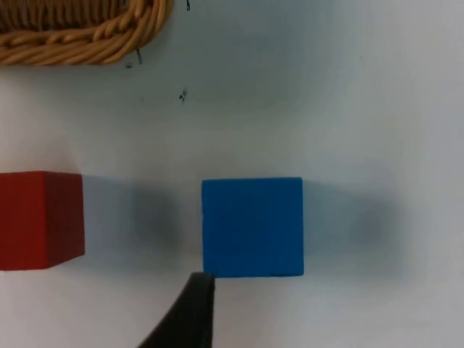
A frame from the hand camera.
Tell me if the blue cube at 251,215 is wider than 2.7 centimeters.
Yes
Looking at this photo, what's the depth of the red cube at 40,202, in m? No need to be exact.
0.22
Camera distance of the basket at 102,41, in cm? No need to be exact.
20
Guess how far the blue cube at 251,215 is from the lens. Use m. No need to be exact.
0.22
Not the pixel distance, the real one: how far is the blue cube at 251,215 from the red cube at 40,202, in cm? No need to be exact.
10
